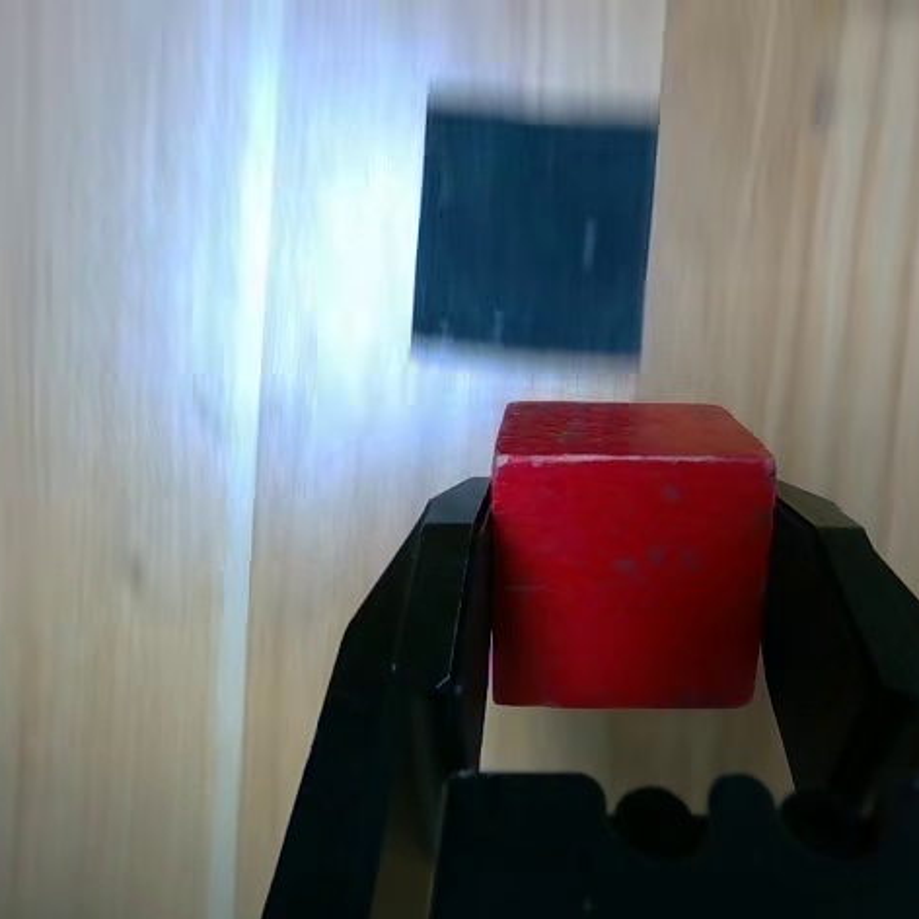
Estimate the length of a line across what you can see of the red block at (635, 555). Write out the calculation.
Real span ~ 3.7 cm
Endpoints: (495, 555), (766, 555)
Span in pixels = 766 - 495 = 271 px
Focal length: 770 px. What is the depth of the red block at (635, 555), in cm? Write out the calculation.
Distance from the camera = focal length * real span / span in pixels = 770 * 3.7 / 271 = 10.5 cm
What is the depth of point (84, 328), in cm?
14.6
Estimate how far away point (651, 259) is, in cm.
14.6
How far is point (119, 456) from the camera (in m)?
0.148
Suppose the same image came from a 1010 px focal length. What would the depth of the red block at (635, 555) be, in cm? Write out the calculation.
Distance from the camera = focal length * real span / span in pixels = 1010 * 3.7 / 271 = 13.8 cm
